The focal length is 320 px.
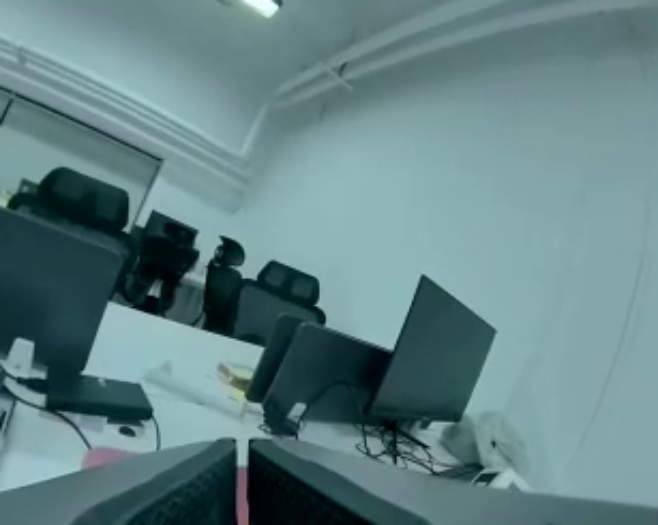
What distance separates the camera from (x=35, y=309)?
375mm

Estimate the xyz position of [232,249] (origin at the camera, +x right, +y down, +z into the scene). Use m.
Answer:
(-0.615, -0.088, 2.021)

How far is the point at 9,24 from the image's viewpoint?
165.9 cm

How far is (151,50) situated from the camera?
2.555 meters

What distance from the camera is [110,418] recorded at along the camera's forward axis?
402mm

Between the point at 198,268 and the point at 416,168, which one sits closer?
the point at 416,168

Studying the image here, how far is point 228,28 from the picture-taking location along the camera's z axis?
9.173ft

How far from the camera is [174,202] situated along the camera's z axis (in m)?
3.234

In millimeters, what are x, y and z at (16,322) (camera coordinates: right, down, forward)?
(-489, 93, 355)

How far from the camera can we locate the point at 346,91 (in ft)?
10.034

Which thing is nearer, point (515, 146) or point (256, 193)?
point (515, 146)

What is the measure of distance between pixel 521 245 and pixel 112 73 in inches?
135.79

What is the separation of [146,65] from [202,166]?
1.198 metres

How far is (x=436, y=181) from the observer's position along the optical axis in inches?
76.72

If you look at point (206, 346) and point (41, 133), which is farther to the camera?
point (41, 133)

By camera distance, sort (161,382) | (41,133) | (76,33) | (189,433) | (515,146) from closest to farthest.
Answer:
(189,433), (161,382), (515,146), (76,33), (41,133)

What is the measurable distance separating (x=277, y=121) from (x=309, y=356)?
11.432ft

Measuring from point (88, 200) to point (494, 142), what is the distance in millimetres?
1999

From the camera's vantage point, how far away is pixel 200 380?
685 mm

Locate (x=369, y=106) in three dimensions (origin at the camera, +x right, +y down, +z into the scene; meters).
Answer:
(0.384, -1.325, 2.699)

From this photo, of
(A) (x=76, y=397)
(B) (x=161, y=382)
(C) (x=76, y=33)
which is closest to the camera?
(A) (x=76, y=397)

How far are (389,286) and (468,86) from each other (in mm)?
1398

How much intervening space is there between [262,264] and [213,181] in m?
1.298
